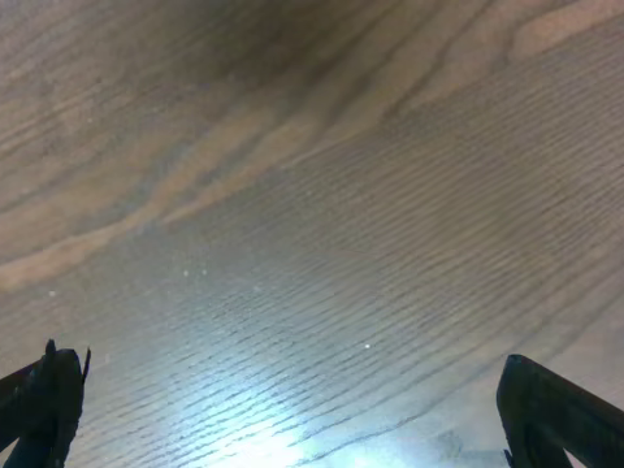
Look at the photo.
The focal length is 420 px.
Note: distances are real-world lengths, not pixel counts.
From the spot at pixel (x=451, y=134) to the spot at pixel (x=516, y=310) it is 4.3 inches.
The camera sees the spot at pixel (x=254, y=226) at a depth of 9.6 inches.
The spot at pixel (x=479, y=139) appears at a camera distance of 9.7 inches.
